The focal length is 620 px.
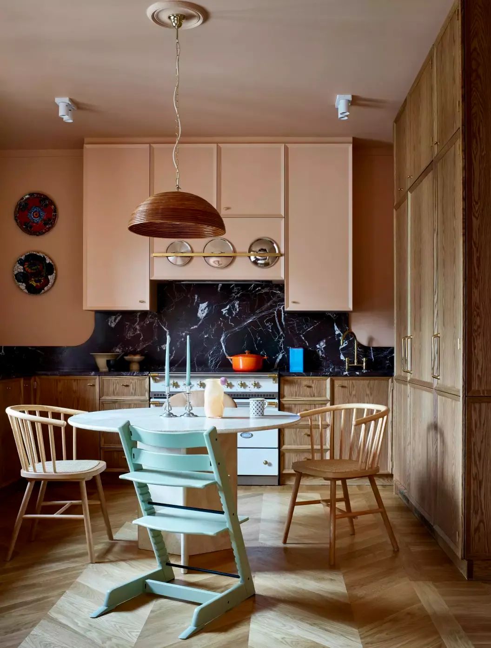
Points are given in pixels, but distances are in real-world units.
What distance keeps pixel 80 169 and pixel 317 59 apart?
2541 millimetres

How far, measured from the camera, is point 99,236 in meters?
4.93

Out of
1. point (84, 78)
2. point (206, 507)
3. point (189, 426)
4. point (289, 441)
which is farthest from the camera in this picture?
point (289, 441)

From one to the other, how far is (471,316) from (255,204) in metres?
2.43

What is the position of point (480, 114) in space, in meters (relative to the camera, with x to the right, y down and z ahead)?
(1.08, -0.97, 2.85)

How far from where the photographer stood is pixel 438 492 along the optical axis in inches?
129

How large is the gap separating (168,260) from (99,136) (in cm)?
114

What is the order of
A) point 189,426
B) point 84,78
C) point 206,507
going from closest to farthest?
point 189,426, point 206,507, point 84,78

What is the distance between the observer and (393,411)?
182 inches

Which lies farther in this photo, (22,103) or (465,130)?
(22,103)

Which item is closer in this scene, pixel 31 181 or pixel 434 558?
pixel 434 558

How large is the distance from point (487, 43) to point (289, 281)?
234cm

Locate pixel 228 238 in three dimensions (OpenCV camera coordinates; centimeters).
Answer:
(-14, -68, 489)

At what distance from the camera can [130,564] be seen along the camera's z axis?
3027 millimetres

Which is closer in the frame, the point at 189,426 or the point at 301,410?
the point at 189,426

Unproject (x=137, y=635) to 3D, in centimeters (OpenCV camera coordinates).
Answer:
(-40, 115, 229)

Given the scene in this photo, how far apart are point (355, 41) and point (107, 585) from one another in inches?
120

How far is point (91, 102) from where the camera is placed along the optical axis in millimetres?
4219

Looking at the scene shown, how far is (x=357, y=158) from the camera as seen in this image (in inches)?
209

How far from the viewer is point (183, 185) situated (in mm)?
4898

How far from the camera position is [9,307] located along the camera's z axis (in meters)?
5.34

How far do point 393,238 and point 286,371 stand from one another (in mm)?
1473

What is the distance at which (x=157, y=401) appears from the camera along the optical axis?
15.4 ft
